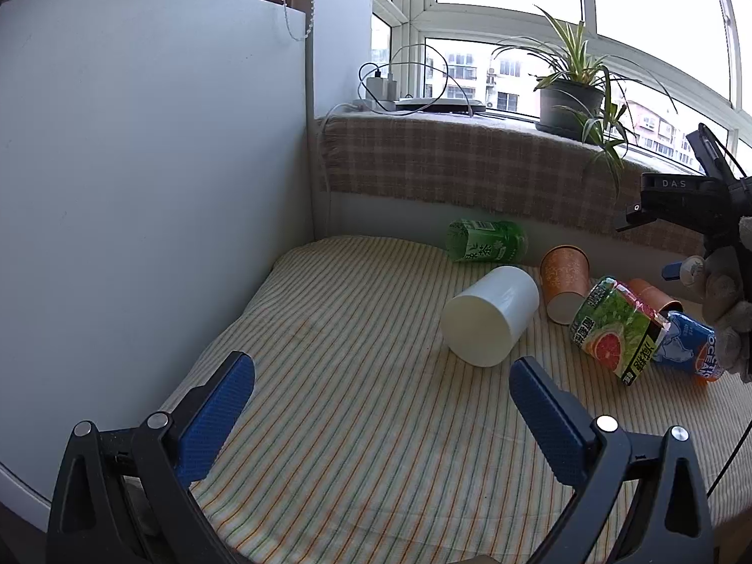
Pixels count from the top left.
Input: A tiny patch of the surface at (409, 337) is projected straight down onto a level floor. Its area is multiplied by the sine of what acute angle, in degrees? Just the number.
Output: 90
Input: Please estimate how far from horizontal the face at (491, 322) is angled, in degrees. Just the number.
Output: 86
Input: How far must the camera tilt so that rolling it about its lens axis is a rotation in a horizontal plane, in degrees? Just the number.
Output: 56
